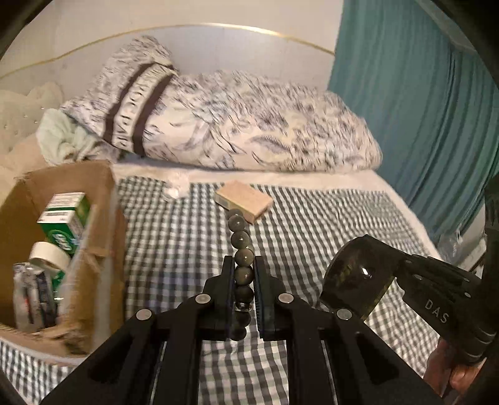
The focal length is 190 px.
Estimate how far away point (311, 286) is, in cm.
29.3
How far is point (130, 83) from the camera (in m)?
0.37
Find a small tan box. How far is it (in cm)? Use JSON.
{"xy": [245, 199], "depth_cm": 39.5}
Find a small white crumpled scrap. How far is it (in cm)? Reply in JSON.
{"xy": [173, 192], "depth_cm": 39.6}
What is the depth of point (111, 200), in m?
0.22
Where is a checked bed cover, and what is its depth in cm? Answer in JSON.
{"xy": [312, 224], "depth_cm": 41.1}
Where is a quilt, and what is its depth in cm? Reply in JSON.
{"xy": [234, 124], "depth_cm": 47.2}
